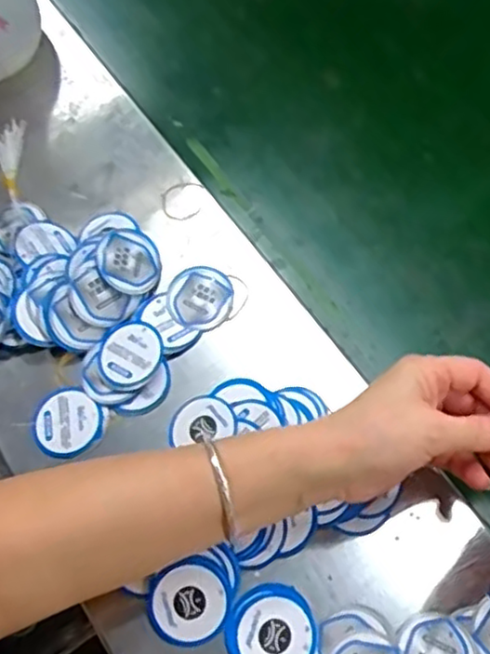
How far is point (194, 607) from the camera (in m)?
0.420
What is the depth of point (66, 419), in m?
0.477
